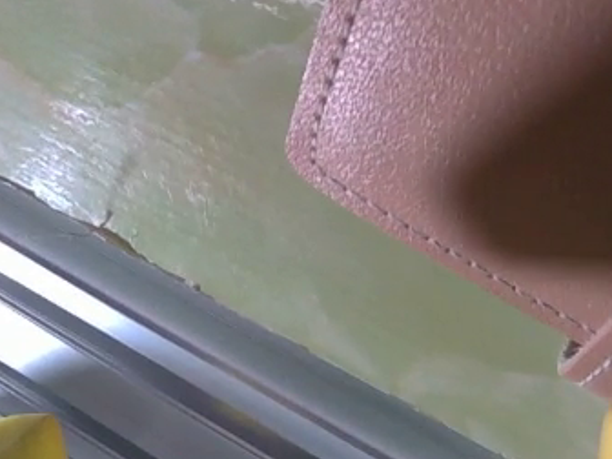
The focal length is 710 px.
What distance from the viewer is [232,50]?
0.100 m

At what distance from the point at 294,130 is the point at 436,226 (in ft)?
0.069

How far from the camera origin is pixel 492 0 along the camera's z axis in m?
0.067

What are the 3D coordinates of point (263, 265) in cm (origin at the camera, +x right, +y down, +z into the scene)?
(-0.7, 0.6, 11.9)

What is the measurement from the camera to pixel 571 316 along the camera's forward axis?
8.6 cm

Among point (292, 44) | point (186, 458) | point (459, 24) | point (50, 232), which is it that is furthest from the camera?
point (186, 458)

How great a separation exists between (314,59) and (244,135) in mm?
30

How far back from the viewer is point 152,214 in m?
0.125

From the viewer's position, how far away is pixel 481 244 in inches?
3.33

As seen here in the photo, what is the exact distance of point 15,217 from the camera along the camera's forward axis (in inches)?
5.75

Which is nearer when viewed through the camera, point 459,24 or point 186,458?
point 459,24

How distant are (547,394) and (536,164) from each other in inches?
1.82

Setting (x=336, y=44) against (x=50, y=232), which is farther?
(x=50, y=232)

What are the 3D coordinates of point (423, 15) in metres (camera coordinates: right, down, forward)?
(0.012, -0.022, 0.071)

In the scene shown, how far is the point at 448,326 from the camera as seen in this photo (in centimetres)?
10.9

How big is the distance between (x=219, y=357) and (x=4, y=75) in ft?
0.214

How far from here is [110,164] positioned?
0.403 ft

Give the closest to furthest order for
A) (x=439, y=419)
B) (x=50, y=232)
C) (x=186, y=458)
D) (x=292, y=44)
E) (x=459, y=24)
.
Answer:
(x=459, y=24), (x=292, y=44), (x=439, y=419), (x=50, y=232), (x=186, y=458)

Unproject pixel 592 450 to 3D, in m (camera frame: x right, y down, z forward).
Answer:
(0.044, 0.034, 0.110)

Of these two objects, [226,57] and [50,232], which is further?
[50,232]

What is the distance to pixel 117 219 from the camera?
0.129 meters
